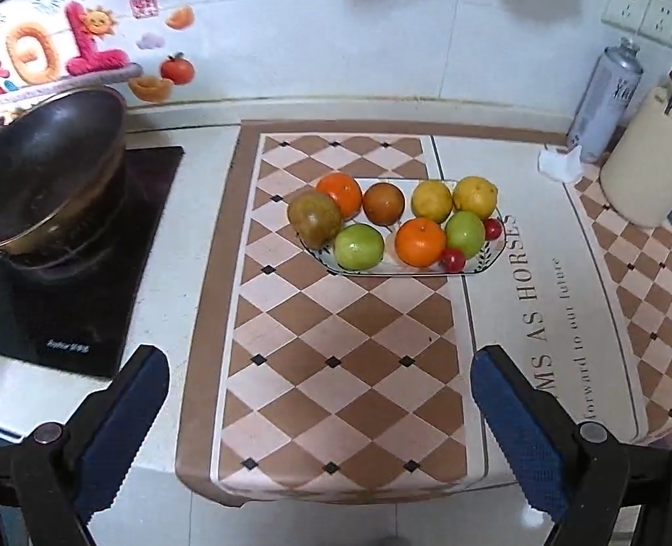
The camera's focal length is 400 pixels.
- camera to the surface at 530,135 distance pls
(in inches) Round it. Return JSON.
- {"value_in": 26}
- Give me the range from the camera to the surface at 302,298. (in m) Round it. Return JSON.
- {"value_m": 0.49}
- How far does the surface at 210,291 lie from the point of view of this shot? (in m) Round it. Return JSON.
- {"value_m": 0.49}
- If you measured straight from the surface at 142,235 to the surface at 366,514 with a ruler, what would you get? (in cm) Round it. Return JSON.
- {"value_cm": 96}
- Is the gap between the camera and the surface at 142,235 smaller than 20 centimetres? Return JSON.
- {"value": false}
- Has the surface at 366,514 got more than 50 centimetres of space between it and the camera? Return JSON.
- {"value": true}
